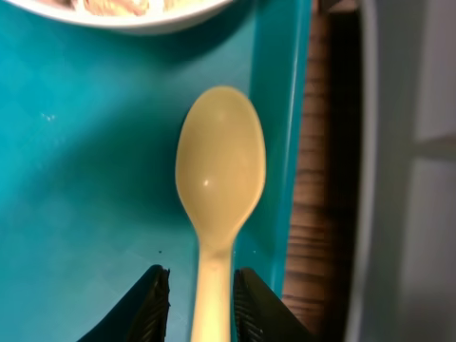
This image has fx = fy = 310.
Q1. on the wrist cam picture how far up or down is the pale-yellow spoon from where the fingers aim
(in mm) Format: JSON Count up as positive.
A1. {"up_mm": 26}

